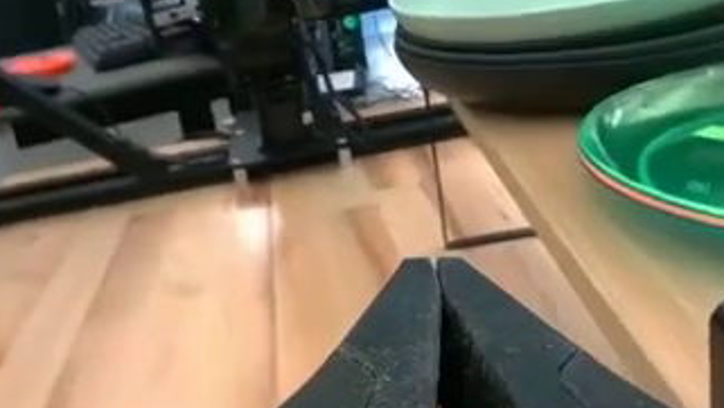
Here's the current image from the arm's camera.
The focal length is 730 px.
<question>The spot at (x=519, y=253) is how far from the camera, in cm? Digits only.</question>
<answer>52.4</answer>
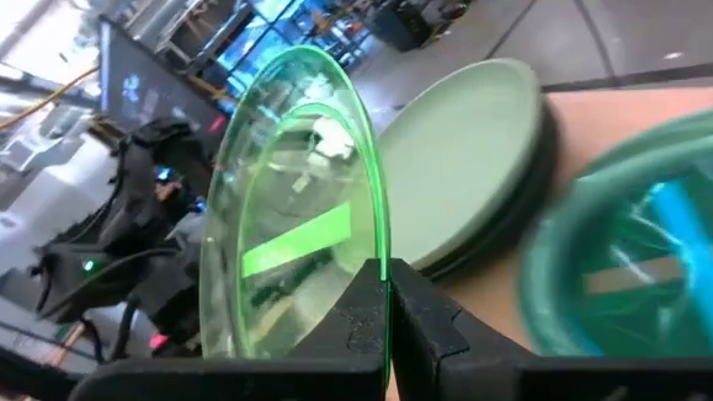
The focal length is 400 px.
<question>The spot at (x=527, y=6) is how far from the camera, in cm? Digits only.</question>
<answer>313.3</answer>
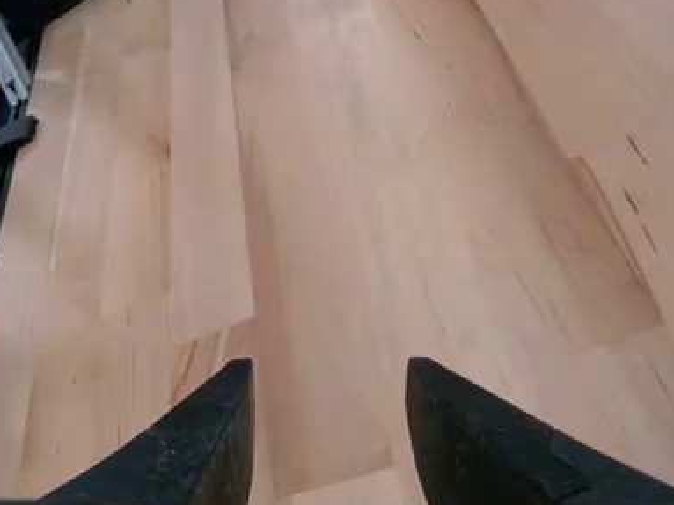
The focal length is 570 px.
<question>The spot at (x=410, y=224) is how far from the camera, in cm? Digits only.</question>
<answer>24.0</answer>
